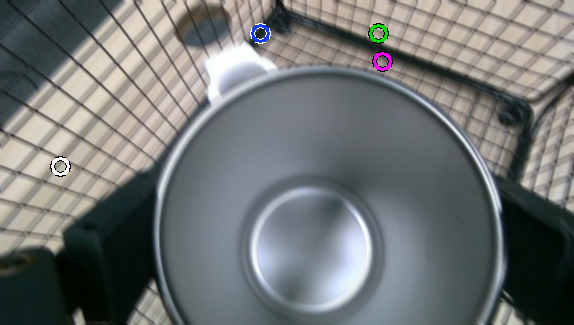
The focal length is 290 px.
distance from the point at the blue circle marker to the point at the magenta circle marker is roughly 3.8 inches
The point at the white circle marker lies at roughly 8.2 inches from the camera.
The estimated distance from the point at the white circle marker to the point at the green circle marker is 10.2 inches.
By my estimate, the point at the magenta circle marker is 8.7 inches from the camera.
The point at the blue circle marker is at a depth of 9.2 inches.
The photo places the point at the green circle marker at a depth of 9.1 inches.
